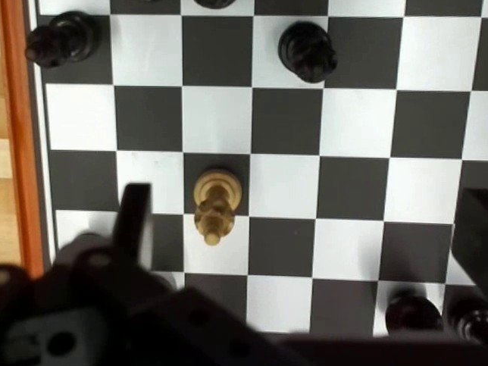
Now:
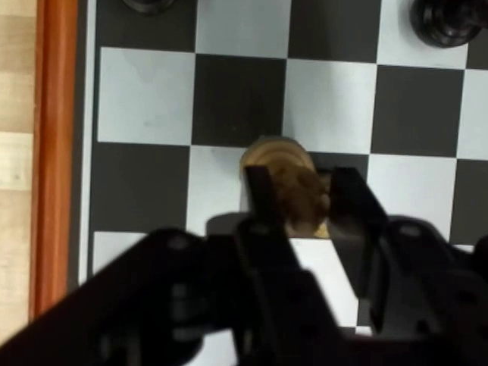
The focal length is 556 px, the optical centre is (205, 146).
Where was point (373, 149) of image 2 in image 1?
[253, 150]
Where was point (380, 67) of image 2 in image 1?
[254, 90]
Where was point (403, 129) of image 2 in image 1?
[274, 134]
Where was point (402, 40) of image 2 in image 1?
[272, 68]
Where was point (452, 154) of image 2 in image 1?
[316, 152]
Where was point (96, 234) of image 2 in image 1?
[57, 212]
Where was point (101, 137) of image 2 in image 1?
[53, 147]
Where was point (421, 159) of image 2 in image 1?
[290, 156]
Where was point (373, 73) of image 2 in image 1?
[249, 94]
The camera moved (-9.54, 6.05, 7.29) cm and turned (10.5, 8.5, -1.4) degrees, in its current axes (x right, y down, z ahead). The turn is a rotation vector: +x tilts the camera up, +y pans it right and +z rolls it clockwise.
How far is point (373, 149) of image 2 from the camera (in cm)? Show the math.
Match in image 1: (253, 150)
Lens distortion: small
Without the rotation = (253, 150) rotated by (-10.5, -8.5, 1.4) degrees = (169, 253)
Shift in x = 169 − 373 = -204 px
Pixels from centre = 169 − 205 = -36 px
Depth = (focal length × move right − pixels from centre × move ahead) / shift = (556 × (-9.54) − (-36) × 7.29) / (-204) = (-5304.24 − (-262.44)) / (-204) = -5041.8 / (-204) = 24.7 cm
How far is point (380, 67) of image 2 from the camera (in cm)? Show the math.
Match in image 1: (254, 90)
Lens distortion: small
Without the rotation = (254, 90) rotated by (-10.5, -8.5, 1.4) degrees = (171, 193)
Shift in x = 171 − 380 = -209 px
Pixels from centre = 171 − 205 = -34 px
Depth = (focal length × move right − pixels from centre × move ahead) / shift = (556 × (-9.54) − (-34) × 7.29) / (-209) = (-5304.24 − (-247.86)) / (-209) = -5056.38 / (-209) = 24.2 cm
